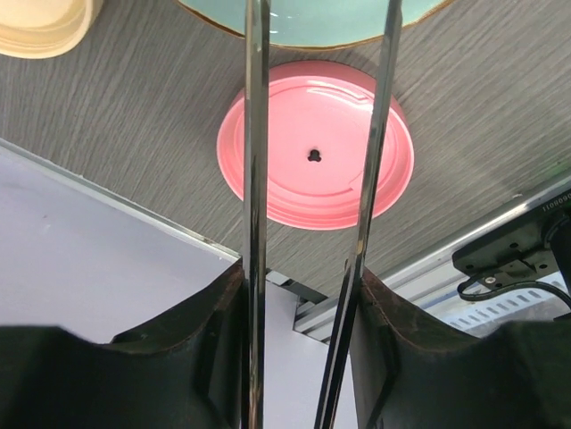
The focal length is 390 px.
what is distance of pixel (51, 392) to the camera It's about 0.034 meters away.
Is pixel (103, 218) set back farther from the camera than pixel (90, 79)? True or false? True
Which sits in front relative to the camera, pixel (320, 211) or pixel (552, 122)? Pixel (552, 122) is in front.
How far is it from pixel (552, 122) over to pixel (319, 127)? Roughly 0.138 meters in a straight line.
